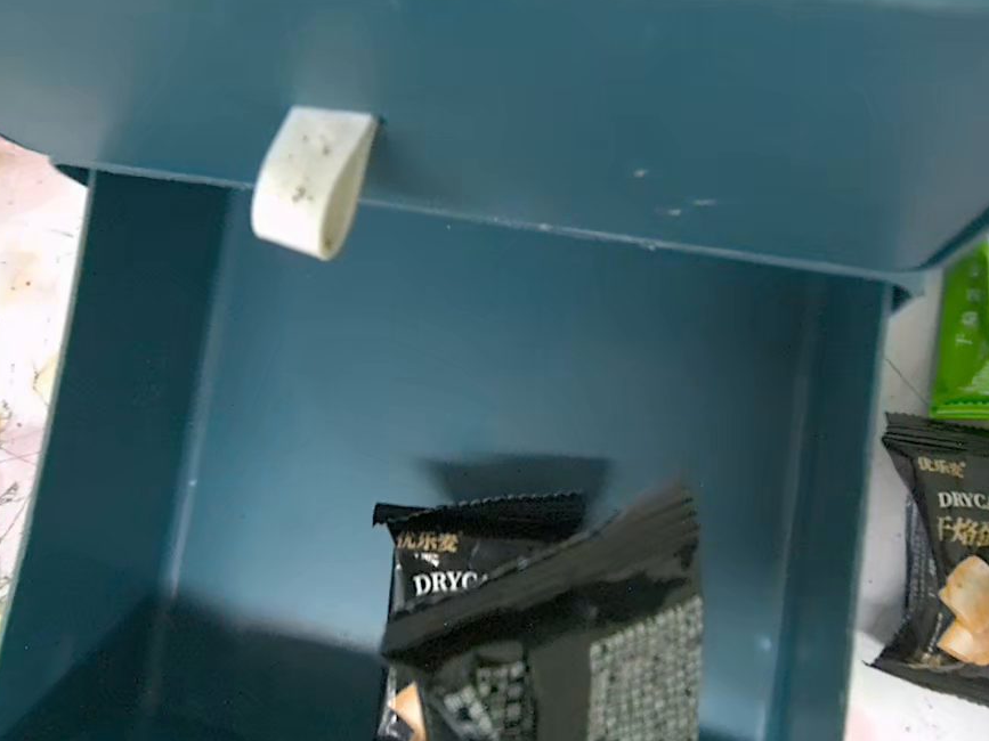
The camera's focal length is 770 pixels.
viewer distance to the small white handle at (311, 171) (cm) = 11.4
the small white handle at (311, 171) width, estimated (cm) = 1.5
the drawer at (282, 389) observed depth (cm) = 23.2
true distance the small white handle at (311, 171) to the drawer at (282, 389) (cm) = 12.8
